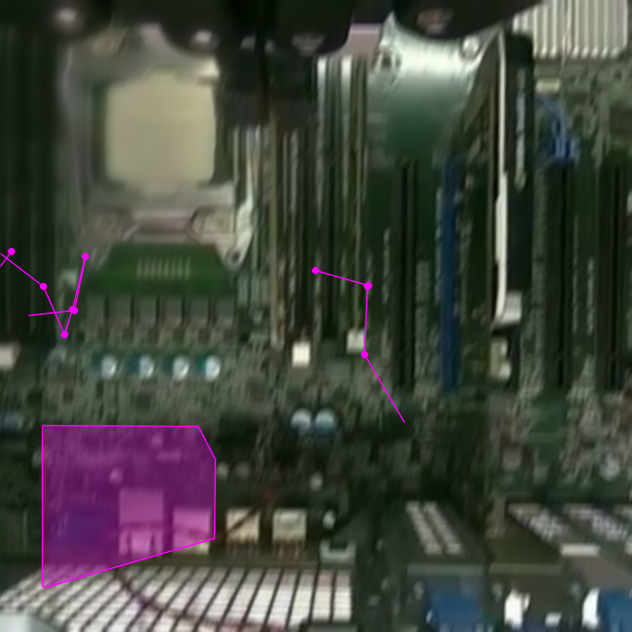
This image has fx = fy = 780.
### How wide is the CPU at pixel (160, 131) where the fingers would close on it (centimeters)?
4.4

